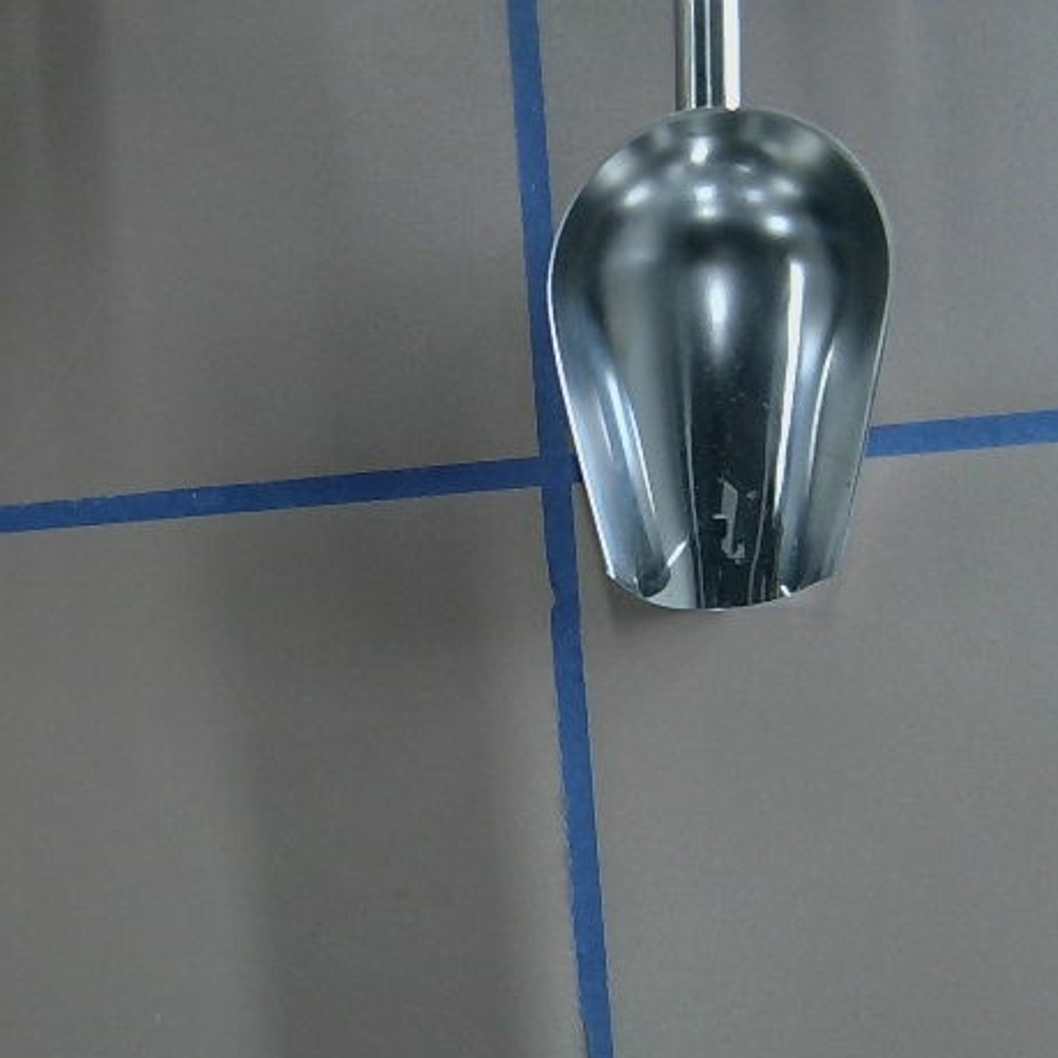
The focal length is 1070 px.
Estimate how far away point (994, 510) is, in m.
0.334
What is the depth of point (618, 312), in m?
0.319
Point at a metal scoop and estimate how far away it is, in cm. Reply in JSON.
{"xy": [720, 369], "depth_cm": 31.7}
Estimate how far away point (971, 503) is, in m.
0.335
